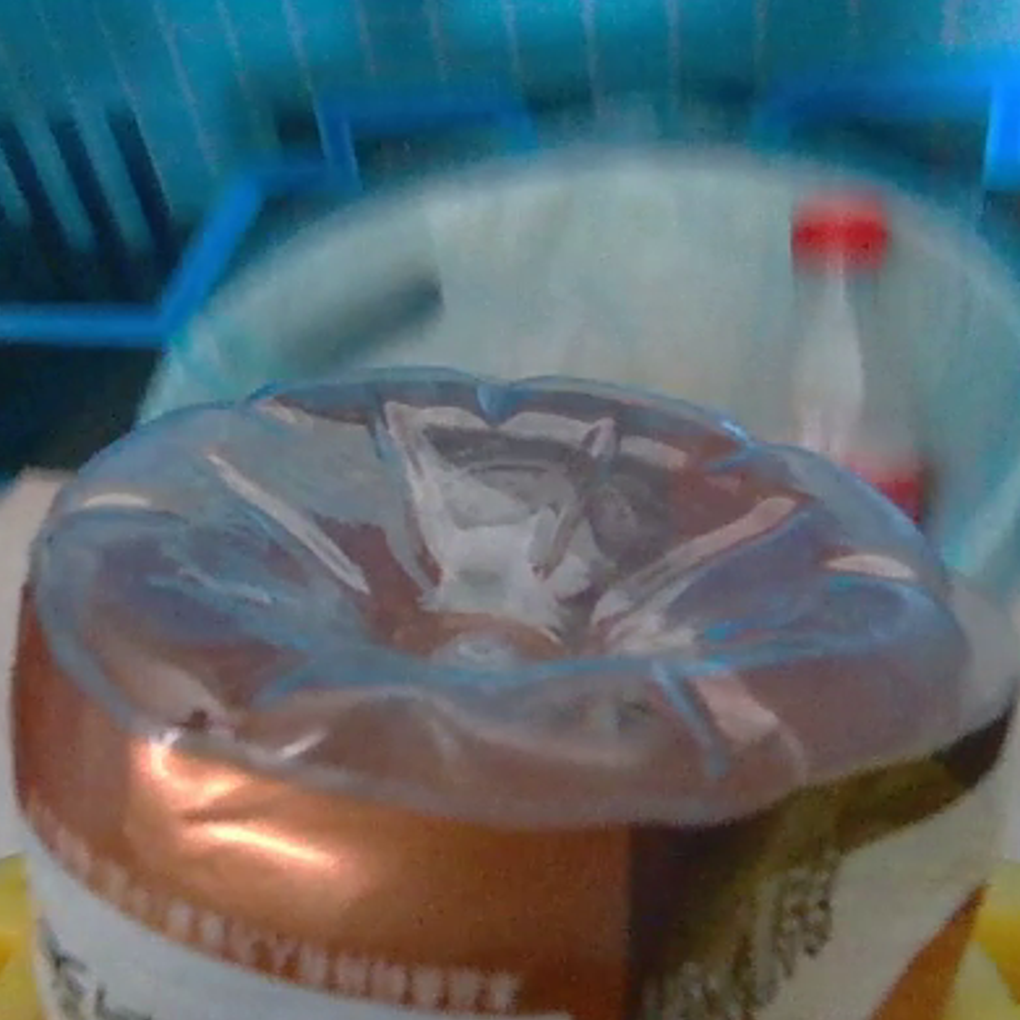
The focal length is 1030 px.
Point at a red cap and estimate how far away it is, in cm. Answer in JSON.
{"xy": [838, 228], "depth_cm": 34.1}
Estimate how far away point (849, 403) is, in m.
0.346
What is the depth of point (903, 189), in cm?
46.2
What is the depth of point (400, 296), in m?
0.415
